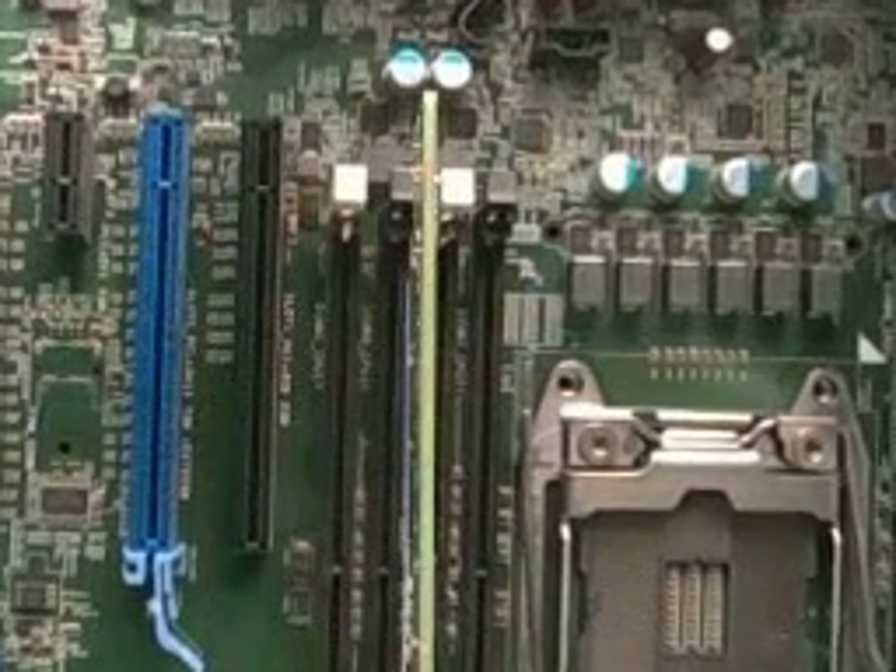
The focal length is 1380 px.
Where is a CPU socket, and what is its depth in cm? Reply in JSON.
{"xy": [694, 610], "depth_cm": 29.6}
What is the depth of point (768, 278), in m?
0.30
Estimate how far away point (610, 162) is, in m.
0.30
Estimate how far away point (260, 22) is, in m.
0.30
